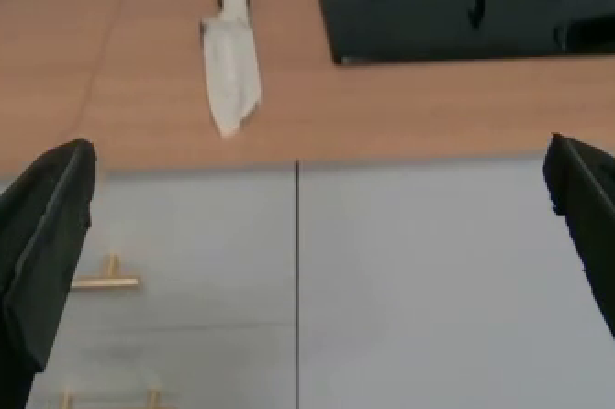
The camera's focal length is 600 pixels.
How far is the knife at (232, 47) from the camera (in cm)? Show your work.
Actual span: about 4.4 cm
Endpoints: (201, 51), (256, 44)
Span in the image = sqrt((256 - 201)^2 + (51 - 44)^2) = 55 px
Depth = focal length * actual span / span in the image = 600 * 4.4 / 55 = 48.0 cm
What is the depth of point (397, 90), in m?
0.457
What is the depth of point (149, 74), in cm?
48.0
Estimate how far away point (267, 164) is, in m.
0.416
